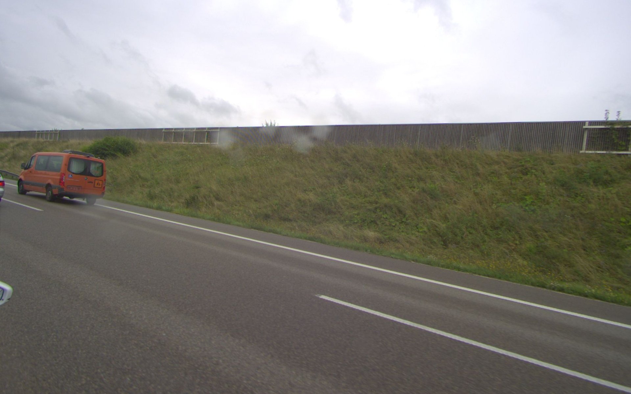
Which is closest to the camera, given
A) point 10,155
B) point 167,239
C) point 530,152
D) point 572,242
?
point 167,239

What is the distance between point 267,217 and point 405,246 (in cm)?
903

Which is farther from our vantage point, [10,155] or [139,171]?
[10,155]

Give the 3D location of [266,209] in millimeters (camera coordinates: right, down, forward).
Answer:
(-3334, 248, 21315)

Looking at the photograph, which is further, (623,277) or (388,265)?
(623,277)

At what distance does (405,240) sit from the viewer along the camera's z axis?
622 inches

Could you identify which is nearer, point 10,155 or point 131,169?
point 131,169

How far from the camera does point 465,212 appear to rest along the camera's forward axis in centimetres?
1622

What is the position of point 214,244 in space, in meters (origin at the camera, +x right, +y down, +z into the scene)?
(-2.98, 1.09, 9.43)

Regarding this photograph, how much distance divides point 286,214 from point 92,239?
41.0ft

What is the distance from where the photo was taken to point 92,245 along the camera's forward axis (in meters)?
7.16

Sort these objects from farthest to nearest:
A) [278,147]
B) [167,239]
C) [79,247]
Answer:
[278,147], [167,239], [79,247]

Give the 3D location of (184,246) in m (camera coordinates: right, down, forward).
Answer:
(-3.47, 1.03, 8.51)

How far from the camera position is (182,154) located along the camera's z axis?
3496 cm

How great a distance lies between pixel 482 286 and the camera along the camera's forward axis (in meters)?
8.57

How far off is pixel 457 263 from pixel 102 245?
35.7 ft

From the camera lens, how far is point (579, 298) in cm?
883

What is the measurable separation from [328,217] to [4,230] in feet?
46.8

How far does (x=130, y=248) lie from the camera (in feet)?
24.3

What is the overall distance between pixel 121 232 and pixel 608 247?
17.7 meters

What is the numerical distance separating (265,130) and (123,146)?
18.1m

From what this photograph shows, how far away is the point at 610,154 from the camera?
17.5m

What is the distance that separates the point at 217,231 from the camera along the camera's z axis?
12.7 metres
